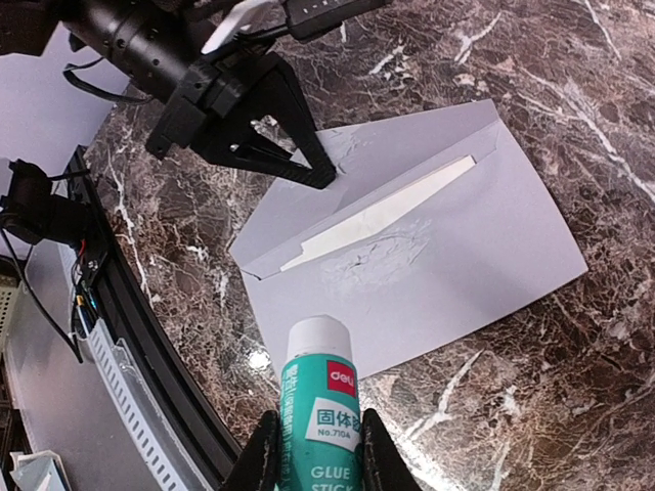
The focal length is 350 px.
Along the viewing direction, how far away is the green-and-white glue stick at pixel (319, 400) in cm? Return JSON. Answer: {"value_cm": 8.3}
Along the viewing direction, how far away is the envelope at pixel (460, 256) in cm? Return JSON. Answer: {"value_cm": 20.4}
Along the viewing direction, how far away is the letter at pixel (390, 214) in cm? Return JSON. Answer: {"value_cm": 22.9}
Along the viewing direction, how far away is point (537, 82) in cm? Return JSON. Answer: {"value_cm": 20.0}
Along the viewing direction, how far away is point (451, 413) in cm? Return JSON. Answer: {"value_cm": 18.5}
